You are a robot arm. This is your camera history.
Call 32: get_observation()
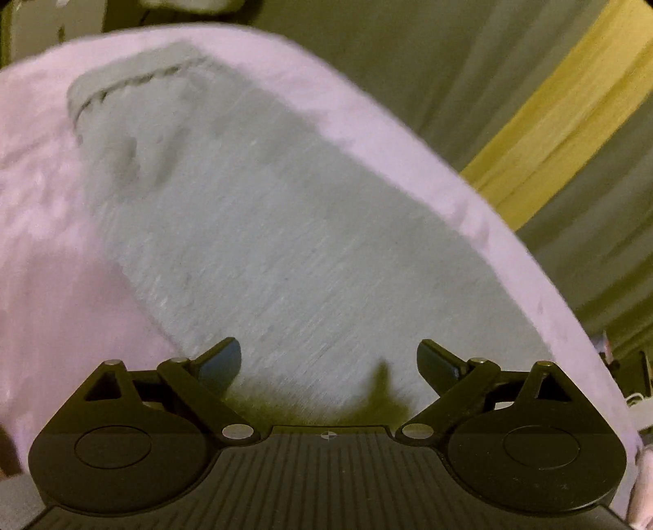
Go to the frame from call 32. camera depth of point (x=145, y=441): 50mm
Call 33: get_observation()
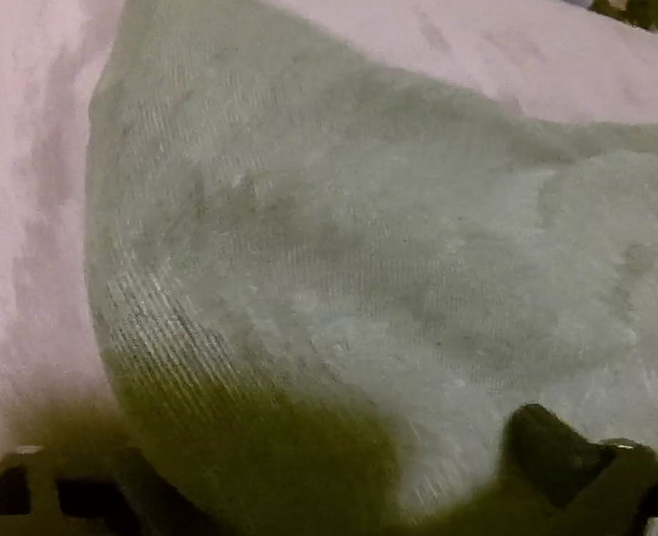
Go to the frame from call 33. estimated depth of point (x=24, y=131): 189mm
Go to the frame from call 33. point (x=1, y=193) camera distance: 172mm
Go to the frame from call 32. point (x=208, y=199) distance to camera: 215mm
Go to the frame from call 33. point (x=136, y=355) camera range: 132mm
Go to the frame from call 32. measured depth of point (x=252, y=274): 203mm
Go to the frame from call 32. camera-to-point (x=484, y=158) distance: 1070mm
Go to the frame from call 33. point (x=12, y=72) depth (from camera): 206mm
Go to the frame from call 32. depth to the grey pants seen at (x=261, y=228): 226mm
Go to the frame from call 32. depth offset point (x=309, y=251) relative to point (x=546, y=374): 160mm
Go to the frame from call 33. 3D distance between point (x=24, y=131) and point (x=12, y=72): 44mm
